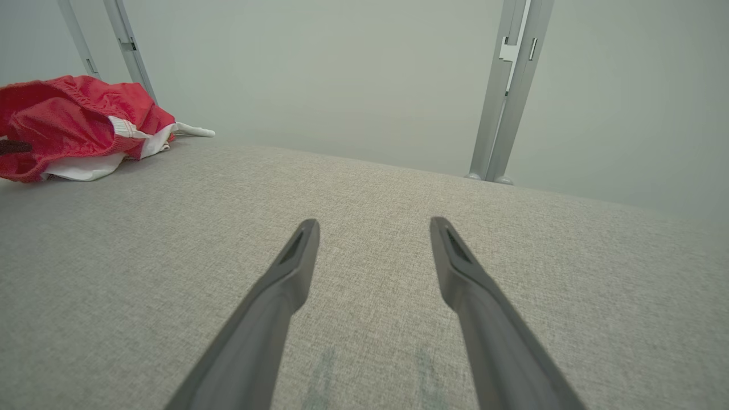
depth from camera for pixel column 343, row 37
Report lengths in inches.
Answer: Roughly 22.8 inches.
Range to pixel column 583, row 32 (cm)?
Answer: Roughly 44.5 centimetres.
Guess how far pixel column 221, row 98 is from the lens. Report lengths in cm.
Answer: Roughly 77.4 centimetres.
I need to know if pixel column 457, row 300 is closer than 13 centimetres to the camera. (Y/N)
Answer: Y.
